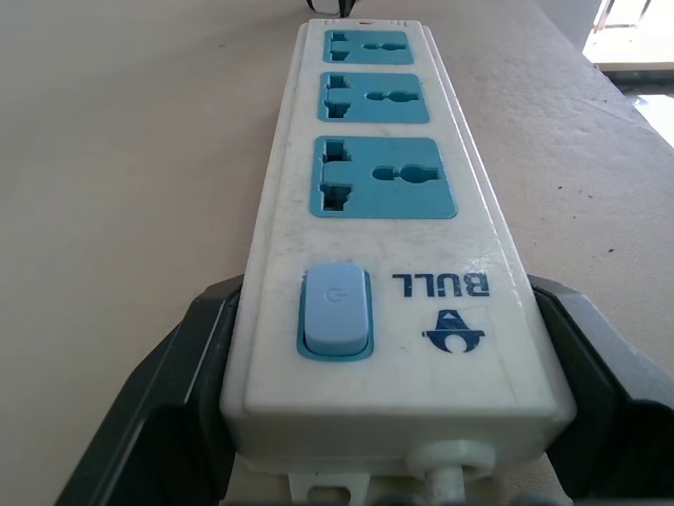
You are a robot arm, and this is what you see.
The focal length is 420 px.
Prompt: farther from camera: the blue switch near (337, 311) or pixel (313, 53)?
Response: Pixel (313, 53) is the farther one.

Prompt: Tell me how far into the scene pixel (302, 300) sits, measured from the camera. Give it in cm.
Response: The depth is 7.3 cm.

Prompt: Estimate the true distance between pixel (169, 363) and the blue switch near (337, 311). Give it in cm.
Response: Approximately 2.8 cm.

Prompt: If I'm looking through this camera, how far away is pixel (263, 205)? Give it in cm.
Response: About 9.5 cm from the camera.

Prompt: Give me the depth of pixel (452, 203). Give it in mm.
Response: 93 mm, roughly.

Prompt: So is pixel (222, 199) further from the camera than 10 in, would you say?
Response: No.

